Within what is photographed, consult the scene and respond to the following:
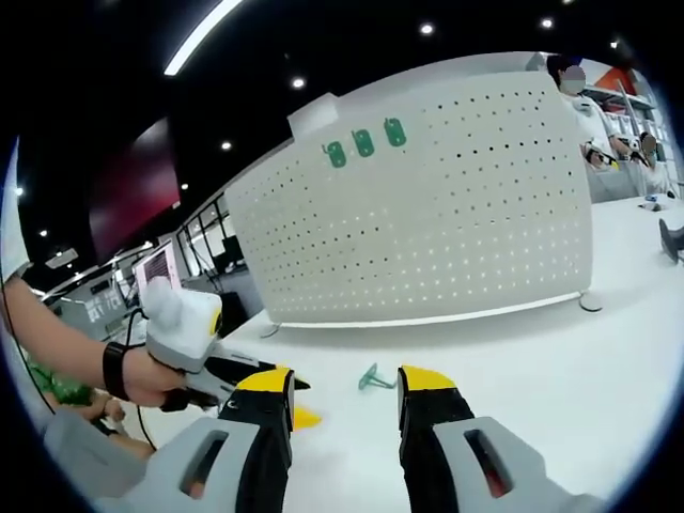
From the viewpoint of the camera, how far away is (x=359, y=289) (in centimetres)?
40.8

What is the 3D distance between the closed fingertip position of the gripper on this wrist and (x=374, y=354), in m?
0.23

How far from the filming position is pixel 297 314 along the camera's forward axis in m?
0.51

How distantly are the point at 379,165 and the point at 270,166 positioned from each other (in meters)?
0.22

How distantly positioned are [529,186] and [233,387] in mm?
429

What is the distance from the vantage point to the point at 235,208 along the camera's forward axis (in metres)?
0.48

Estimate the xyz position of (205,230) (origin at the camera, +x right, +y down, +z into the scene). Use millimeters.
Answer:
(-3633, -882, 5023)

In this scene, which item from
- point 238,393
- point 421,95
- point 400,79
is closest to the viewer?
point 238,393

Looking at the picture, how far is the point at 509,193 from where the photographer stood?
0.25 m

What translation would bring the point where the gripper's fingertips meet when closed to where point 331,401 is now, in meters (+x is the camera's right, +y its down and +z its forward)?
(-0.029, 0.126, 0.132)

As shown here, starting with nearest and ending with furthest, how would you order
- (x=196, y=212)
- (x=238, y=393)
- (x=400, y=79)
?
(x=238, y=393) < (x=400, y=79) < (x=196, y=212)

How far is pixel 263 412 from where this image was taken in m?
0.06

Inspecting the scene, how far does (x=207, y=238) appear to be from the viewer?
5.11m

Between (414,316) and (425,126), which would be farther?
(414,316)

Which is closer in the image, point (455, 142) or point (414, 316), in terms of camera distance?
point (455, 142)

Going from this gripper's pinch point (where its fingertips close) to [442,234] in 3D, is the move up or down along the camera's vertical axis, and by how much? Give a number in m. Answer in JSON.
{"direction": "up", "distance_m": 0.099}

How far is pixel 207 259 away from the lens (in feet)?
16.90

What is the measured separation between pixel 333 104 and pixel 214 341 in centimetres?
297.1

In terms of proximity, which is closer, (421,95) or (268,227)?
(421,95)

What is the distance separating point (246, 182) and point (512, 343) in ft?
1.87

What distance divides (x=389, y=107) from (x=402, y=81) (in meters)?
2.75

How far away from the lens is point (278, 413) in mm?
63

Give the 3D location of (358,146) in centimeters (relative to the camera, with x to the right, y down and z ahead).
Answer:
(2.0, -18.3, 31.8)

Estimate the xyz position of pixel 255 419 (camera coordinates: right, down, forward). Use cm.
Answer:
(-3.0, 5.1, 5.7)

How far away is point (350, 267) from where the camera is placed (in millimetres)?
401

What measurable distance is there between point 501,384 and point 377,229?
11.33 inches

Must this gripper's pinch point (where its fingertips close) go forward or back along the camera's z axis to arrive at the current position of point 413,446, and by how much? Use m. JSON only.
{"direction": "back", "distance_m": 0.075}
